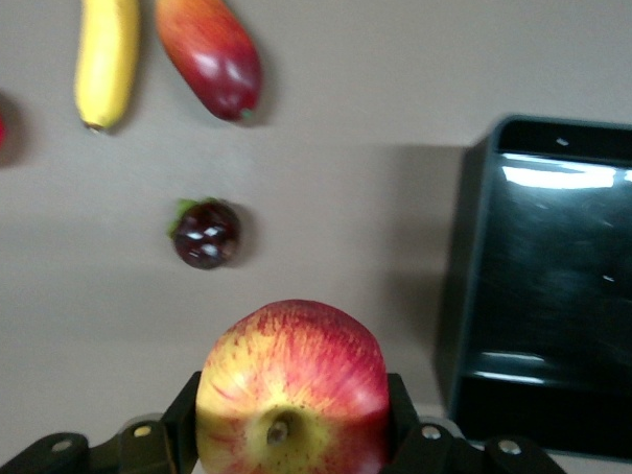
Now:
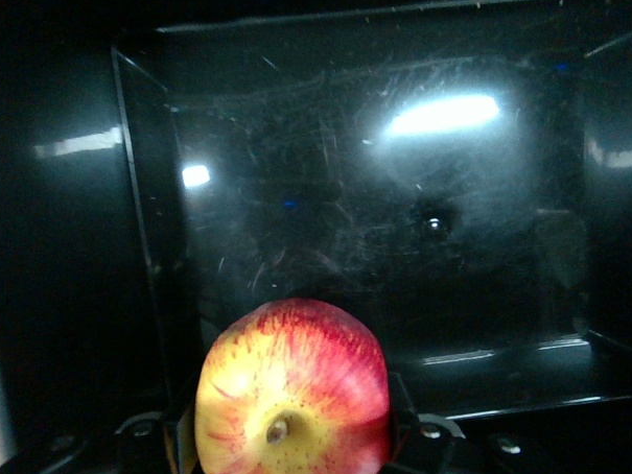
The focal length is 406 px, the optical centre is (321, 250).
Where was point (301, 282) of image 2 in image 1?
[498, 280]
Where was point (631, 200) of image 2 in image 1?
out of view
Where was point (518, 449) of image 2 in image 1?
on the gripper
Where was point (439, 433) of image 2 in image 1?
on the gripper
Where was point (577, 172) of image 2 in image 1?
out of view
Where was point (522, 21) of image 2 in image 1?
out of view
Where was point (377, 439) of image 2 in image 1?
moved
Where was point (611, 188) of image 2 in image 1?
out of view
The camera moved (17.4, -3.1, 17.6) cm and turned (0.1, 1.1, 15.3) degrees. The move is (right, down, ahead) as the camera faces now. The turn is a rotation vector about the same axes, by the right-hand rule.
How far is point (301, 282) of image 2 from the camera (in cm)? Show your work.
In image 1: (498, 280)
Lens distortion: small
Without the rotation = (498, 280) rotated by (-0.1, -1.1, -15.3) degrees = (491, 234)
Parallax in x = 491 − 301 = 190 px
Pixels from centre = 491 − 321 = 170 px
Depth = (focal length × move right − pixels from centre × move ahead) ÷ parallax = (406 × 17.4 − 170 × 17.6) ÷ 190 = (7064.4 − 2992) ÷ 190 = 4072.4 ÷ 190 = 21.4 cm
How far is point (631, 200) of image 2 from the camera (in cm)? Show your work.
In image 1: out of view, so can't triangulate
Depth ≈ 21.4 cm
